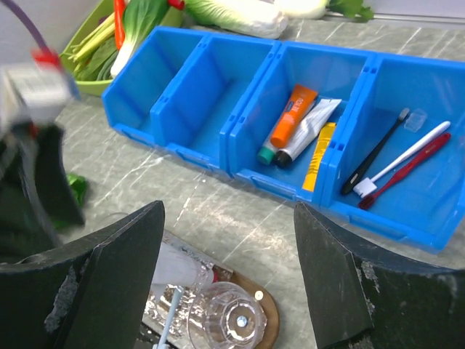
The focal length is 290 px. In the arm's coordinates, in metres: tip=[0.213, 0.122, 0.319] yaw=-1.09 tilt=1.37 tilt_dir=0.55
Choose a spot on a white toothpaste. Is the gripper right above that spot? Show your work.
White toothpaste: pixel (307, 131)
Going straight down, the gripper lands at: (301, 281)
Offset right in the image ≈ 0.035 m
Offset up in the image ≈ 0.242 m
Image right, in the arm's axes = (cos(yaw), sin(yaw)) = (cos(-1.09), sin(-1.09)) = (0.462, -0.887)
Image up, in the arm's axes = (-sin(yaw), cos(yaw)) = (0.887, 0.462)
Move = offset right × image right + offset up × image up = 0.035 × (0.462, -0.887) + 0.242 × (0.887, 0.462) = (0.231, 0.081) m
New position = tip + move = (0.213, 0.122) + (0.231, 0.081) = (0.444, 0.203) m
Length of the move = √(0.231² + 0.081²) = 0.245 m
Lined up (within 0.02 m)? 0.245 ≥ 0.02, so no
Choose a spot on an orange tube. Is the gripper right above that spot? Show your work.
Orange tube: pixel (302, 97)
Going straight down, the gripper lands at: (301, 281)
Offset right in the image ≈ 0.034 m
Offset up in the image ≈ 0.314 m
Image right, in the arm's axes = (cos(yaw), sin(yaw)) = (cos(-1.09), sin(-1.09)) = (0.462, -0.887)
Image up, in the arm's axes = (-sin(yaw), cos(yaw)) = (0.887, 0.462)
Move = offset right × image right + offset up × image up = 0.034 × (0.462, -0.887) + 0.314 × (0.887, 0.462) = (0.294, 0.115) m
New position = tip + move = (0.213, 0.122) + (0.294, 0.115) = (0.507, 0.237) m
Length of the move = √(0.294² + 0.115²) = 0.316 m
Lined up (within 0.02 m)? 0.316 ≥ 0.02, so no
